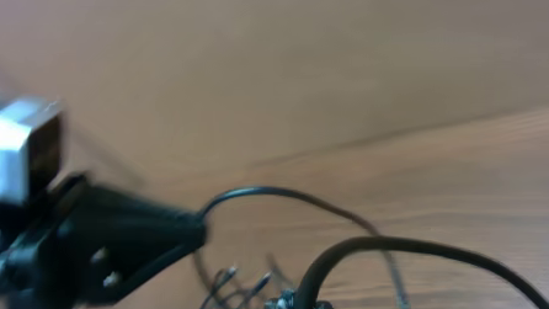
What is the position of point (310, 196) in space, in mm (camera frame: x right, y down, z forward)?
(64, 72, 679)

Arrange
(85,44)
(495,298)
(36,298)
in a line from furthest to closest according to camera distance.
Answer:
(85,44)
(495,298)
(36,298)

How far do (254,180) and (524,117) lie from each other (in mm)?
509

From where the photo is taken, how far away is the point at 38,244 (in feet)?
0.730

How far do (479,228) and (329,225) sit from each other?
0.741 ft

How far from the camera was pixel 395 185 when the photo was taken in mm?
568

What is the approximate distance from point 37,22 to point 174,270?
0.528m

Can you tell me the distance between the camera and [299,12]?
53.0cm

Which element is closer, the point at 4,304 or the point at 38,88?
the point at 4,304

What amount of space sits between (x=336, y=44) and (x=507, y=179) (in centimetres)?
28.0

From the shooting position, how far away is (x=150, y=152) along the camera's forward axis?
103.3 cm

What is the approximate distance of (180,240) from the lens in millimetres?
254

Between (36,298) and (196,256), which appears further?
(196,256)

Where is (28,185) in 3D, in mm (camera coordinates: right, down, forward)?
(-130, 17, 223)

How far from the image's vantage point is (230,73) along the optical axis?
2.227 ft

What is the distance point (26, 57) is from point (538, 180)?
974mm

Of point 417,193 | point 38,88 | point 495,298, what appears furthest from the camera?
point 38,88

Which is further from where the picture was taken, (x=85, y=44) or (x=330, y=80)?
(x=85, y=44)

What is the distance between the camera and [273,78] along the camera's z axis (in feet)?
2.118

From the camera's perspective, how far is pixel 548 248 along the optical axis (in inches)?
14.85

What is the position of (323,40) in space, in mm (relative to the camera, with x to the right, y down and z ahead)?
(68, -156, 549)

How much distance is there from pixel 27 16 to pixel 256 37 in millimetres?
465

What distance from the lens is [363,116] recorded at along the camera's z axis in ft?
2.082
